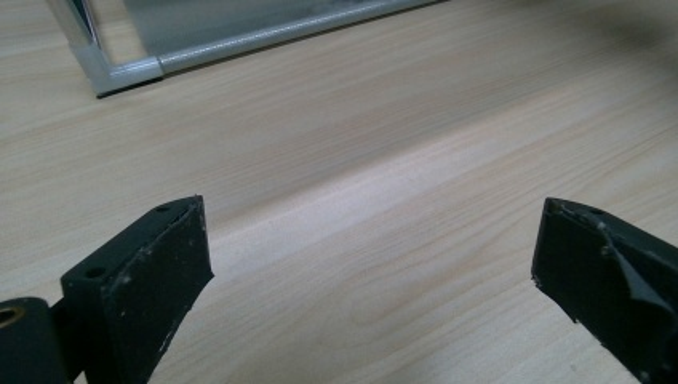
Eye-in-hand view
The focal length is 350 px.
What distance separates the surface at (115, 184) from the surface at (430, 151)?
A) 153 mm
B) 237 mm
A
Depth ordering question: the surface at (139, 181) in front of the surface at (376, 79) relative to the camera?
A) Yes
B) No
A
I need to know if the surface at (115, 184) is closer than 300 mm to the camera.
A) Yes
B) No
A
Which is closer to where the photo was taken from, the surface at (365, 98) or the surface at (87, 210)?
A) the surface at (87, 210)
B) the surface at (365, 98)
A
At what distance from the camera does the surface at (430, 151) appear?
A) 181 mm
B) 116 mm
A
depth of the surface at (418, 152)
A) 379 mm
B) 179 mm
B
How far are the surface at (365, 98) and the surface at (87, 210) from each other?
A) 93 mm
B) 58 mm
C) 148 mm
C
